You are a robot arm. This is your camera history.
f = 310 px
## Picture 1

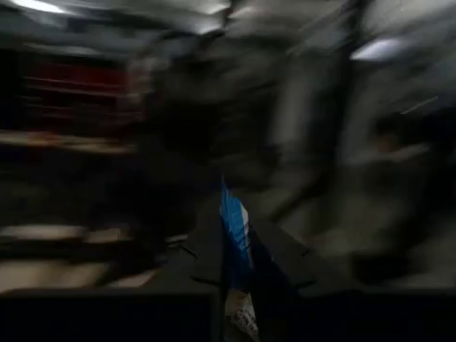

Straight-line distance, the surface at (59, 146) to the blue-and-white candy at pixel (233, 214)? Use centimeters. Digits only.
310
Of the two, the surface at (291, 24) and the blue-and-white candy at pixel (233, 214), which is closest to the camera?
blue-and-white candy at pixel (233, 214)
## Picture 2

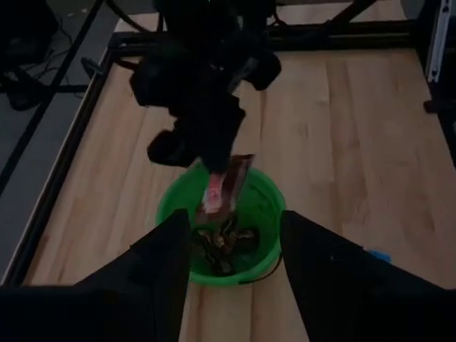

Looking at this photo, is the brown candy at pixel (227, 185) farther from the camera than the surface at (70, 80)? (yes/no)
no
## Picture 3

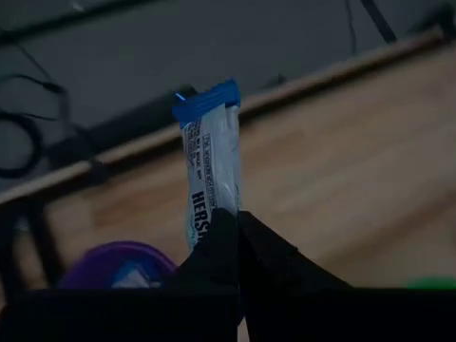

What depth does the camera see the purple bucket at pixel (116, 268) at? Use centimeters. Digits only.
39
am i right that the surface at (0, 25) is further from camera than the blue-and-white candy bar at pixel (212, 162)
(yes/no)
yes
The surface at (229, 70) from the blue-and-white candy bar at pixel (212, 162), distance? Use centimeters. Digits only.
149
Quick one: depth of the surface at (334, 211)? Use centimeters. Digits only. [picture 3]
50
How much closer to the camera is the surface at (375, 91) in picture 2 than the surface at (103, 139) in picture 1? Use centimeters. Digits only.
263
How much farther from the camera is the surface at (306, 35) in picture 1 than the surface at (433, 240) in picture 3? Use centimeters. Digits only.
389
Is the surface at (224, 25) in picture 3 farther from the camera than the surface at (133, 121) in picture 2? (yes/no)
yes
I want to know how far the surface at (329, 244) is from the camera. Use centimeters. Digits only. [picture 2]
8
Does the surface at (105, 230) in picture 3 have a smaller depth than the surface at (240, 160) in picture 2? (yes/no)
no
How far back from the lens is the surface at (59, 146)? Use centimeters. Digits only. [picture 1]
276
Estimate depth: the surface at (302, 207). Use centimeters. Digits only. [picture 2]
53
